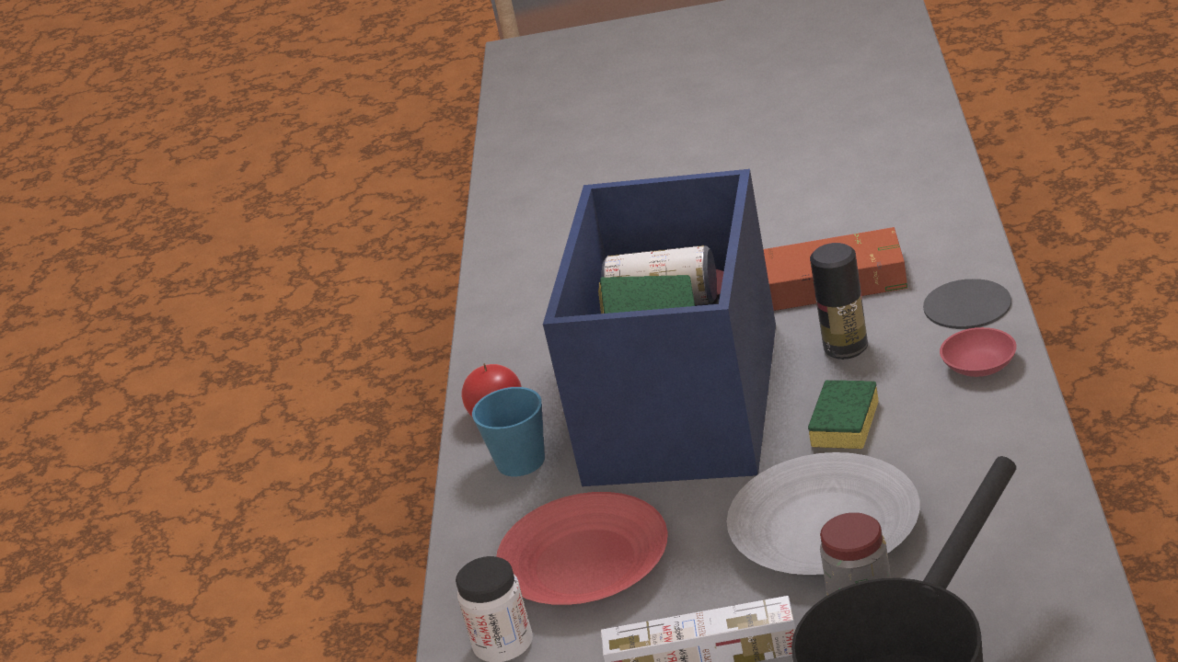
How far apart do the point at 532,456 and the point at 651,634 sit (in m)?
0.38

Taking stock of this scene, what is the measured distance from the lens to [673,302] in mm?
2176

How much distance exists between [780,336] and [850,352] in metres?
0.11

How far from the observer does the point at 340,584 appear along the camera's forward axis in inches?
129.89

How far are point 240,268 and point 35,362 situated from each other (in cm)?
47.9

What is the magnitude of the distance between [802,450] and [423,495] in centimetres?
138.0

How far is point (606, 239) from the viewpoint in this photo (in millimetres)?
2376

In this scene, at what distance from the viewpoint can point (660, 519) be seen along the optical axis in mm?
2105

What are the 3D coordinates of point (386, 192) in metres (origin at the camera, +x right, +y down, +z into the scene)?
(-0.456, -0.313, 4.468)

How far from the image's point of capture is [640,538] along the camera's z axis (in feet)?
6.92

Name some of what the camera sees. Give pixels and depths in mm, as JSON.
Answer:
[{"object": "coaster", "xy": [967, 303], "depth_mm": 2375}, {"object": "jar", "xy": [493, 610], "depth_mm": 1955}]

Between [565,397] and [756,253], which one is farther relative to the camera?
[756,253]

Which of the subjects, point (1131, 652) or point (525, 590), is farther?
point (525, 590)

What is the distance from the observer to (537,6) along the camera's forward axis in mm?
3373

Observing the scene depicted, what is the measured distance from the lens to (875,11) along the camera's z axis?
10.251 ft

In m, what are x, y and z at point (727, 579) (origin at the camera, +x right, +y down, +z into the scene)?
(0.143, 0.257, 2.040)

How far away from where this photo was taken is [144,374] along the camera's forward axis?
13.111 ft

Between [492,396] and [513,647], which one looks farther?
[492,396]
